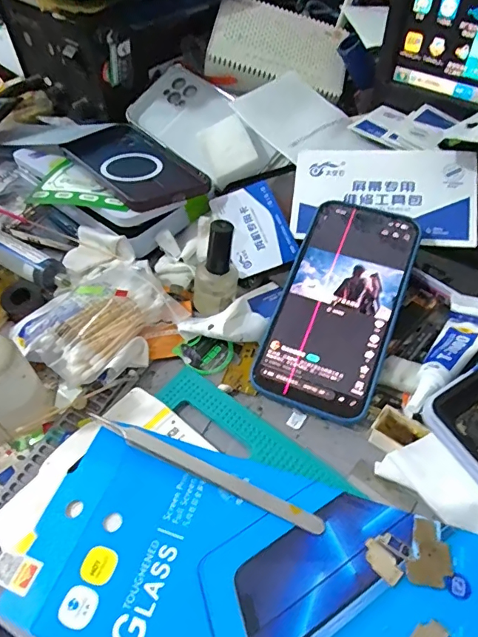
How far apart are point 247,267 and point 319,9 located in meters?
0.358

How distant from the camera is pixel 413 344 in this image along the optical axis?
320 mm

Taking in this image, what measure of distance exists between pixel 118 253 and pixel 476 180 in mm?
290

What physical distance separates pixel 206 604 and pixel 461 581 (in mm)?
128

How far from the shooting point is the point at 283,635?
212 millimetres

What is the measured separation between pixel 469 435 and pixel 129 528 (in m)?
0.195

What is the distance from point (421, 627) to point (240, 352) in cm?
18.7

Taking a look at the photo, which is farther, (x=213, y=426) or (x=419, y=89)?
(x=419, y=89)

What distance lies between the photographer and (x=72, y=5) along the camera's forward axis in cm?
40.0

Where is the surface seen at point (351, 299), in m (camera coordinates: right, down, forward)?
(0.080, -0.013, 0.318)

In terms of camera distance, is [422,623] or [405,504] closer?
[422,623]

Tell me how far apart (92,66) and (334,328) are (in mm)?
384

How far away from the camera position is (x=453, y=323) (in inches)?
12.51

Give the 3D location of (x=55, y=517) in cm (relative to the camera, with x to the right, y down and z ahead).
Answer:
(-10.4, 11.3, 25.3)

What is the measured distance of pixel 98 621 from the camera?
21.6cm

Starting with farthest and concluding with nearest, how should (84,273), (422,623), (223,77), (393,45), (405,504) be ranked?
1. (223,77)
2. (393,45)
3. (84,273)
4. (405,504)
5. (422,623)

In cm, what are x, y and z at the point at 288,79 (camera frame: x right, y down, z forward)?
(4.9, -23.7, 44.3)

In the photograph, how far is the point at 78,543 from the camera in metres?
0.241

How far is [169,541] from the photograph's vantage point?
24.1 centimetres

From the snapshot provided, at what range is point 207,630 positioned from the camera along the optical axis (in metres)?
0.213

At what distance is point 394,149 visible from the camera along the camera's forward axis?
37.0 cm

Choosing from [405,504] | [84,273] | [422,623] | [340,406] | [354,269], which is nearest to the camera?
[422,623]

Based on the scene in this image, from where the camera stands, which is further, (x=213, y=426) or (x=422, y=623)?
(x=213, y=426)
